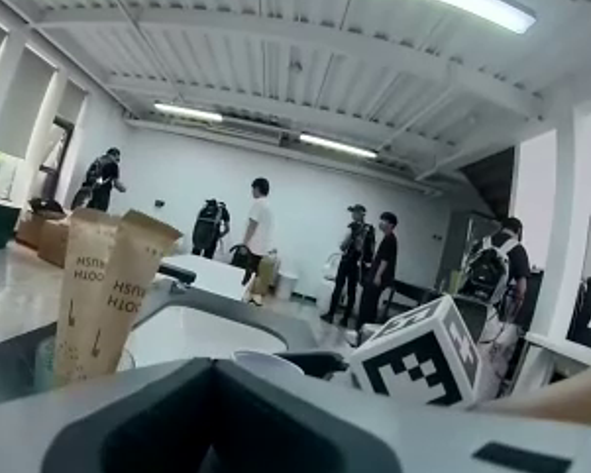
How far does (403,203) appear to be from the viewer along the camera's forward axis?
4.77 metres

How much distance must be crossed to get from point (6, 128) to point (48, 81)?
3.138 ft

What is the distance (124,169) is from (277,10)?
3.69 meters

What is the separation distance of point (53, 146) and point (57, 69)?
1224 millimetres

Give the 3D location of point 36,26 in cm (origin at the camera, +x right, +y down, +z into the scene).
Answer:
(-279.1, -246.9, 205.1)

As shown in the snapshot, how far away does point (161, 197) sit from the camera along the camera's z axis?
449.0 cm

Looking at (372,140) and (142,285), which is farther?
(372,140)

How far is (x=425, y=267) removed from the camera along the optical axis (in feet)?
16.11

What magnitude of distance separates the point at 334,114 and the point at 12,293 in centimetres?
429.0

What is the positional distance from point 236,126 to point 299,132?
100.1 cm

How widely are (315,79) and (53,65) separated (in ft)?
11.58

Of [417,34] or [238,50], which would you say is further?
[238,50]

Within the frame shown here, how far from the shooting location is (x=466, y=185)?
15.816 ft

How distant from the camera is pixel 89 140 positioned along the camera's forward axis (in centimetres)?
388.0

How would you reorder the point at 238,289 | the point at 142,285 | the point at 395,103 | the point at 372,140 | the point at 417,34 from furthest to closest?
the point at 372,140, the point at 395,103, the point at 417,34, the point at 238,289, the point at 142,285

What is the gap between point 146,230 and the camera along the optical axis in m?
0.18

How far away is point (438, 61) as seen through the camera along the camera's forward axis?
244.3 centimetres

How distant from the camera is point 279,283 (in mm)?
4651

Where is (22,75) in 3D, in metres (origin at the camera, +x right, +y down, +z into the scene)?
(-3.256, -2.053, 2.344)

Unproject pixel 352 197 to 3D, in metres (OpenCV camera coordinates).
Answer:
(0.897, -0.603, 4.725)

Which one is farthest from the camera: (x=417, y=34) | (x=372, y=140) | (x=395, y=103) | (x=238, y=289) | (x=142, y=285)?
(x=372, y=140)

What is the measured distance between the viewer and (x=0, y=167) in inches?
100.52

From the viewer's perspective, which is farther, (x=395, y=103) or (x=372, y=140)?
(x=372, y=140)
